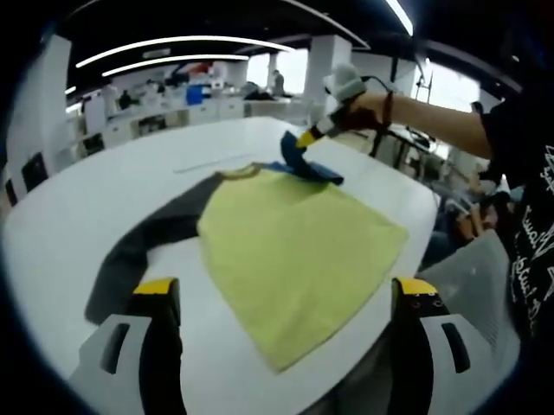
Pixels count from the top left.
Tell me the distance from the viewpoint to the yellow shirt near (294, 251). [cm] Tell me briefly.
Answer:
The z-distance from the camera to the yellow shirt near (294, 251) is 28.7 cm.
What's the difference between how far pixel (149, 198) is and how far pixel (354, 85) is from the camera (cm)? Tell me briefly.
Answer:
Taking pixel (354, 85) as the reference, pixel (149, 198) is farther away by 8.9 cm.
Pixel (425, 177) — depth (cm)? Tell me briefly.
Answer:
The camera is separated from pixel (425, 177) by 154.1 cm.
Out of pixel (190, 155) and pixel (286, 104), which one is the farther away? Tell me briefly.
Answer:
Checking pixel (190, 155) against pixel (286, 104), the farther from the camera turns out to be pixel (286, 104).
